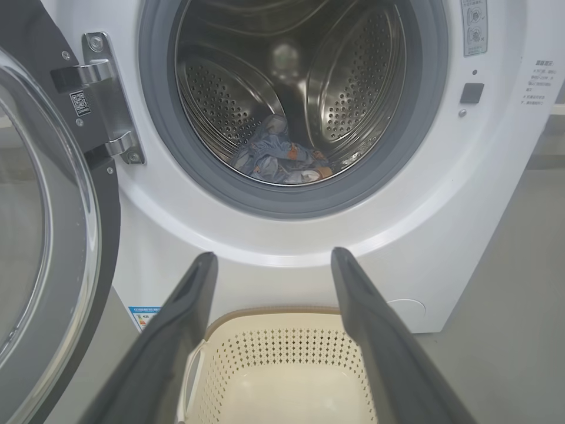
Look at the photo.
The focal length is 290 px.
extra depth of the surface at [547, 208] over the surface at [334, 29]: 14.7 inches
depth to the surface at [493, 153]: 12.6 inches
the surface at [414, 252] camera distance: 16.0 inches
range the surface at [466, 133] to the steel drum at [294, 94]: 15.0 inches
